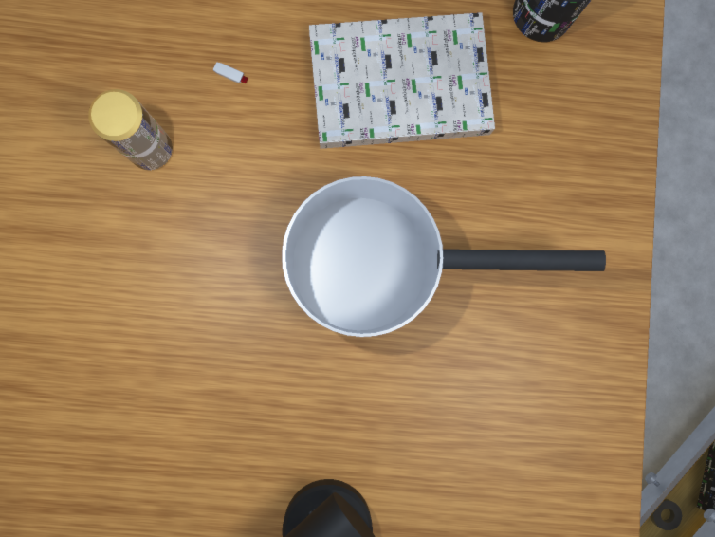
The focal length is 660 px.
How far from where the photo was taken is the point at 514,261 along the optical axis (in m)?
0.688

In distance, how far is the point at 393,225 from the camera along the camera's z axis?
79.2cm

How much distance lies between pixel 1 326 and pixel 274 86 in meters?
0.428

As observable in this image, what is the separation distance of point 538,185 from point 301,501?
0.465 meters

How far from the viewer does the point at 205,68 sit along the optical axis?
0.804 m

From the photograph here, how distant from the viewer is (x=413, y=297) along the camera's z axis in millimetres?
786

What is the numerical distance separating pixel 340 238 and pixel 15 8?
0.482 metres

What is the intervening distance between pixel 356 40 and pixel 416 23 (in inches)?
3.00

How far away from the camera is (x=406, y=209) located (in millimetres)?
762

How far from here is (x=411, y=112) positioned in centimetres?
78.2

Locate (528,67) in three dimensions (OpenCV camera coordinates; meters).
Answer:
(0.213, -0.249, 0.819)

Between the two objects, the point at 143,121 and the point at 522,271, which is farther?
the point at 522,271

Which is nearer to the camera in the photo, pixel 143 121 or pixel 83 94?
pixel 143 121

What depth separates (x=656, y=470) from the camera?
5.366 ft

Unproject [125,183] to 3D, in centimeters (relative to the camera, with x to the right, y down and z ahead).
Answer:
(-27.6, -10.1, 78.8)

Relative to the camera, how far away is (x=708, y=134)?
5.623ft

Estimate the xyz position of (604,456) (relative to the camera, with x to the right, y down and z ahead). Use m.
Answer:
(0.295, 0.224, 0.782)

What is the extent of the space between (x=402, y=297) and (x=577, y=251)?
209 millimetres

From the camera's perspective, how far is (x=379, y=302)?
784mm

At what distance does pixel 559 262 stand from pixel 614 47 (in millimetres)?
326
